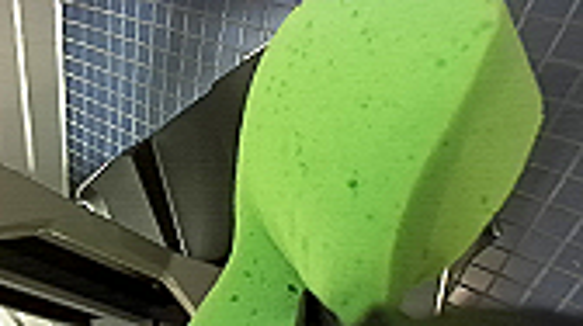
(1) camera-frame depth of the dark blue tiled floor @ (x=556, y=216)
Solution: 50.3cm.
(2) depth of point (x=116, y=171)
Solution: 53.0cm.
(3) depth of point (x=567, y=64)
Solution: 44.3cm.
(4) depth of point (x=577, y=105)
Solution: 45.1cm.
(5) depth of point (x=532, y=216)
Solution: 51.7cm.
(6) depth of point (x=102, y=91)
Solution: 90.0cm.
